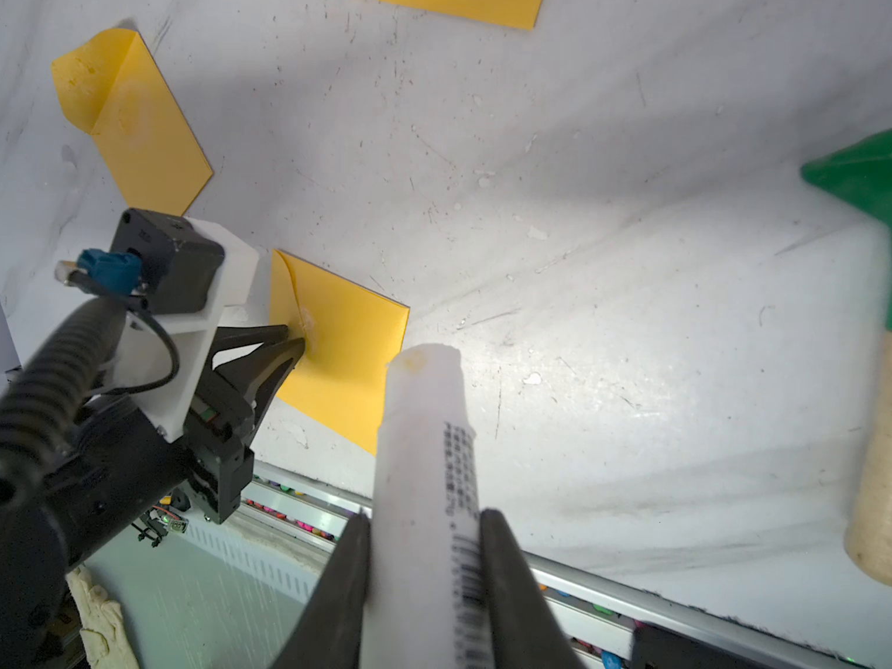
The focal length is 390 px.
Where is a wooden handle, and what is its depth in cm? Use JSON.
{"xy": [882, 524], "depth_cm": 14.3}
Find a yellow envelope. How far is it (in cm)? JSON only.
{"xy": [348, 321], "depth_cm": 26.3}
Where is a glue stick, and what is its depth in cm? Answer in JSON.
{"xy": [426, 626], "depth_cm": 6.4}
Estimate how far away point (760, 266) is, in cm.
16.0
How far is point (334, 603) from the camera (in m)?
0.066
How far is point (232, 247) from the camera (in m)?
0.174
